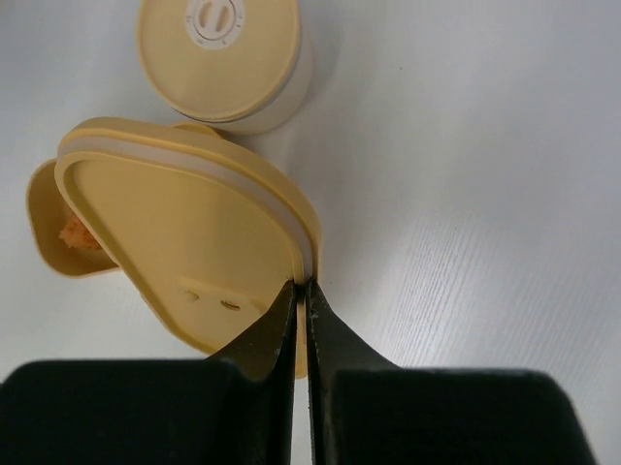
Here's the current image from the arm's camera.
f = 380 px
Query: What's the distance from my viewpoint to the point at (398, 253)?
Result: 30.8 centimeters
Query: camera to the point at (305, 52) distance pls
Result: 28.4 centimeters
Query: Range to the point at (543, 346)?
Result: 29.4 centimeters
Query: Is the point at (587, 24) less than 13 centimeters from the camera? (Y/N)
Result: N
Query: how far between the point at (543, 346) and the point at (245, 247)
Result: 27.0 centimeters
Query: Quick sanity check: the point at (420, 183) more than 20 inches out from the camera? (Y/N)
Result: N
